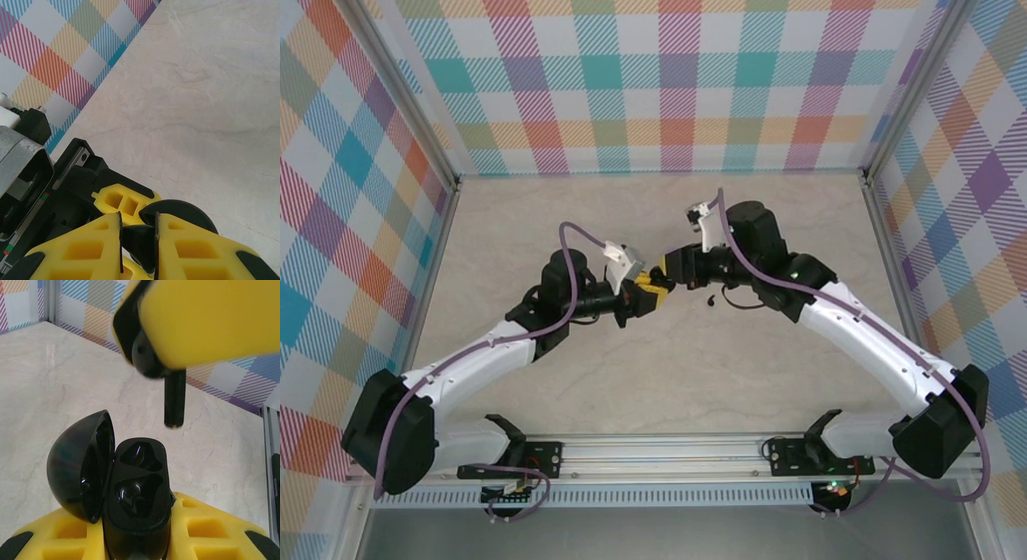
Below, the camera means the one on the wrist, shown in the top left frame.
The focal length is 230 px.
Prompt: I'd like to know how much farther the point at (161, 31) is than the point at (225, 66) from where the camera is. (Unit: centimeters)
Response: Roughly 17.4 cm

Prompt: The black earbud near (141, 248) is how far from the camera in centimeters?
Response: Roughly 9.4 cm

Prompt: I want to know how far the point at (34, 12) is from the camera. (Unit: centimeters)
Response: Roughly 56.2 cm

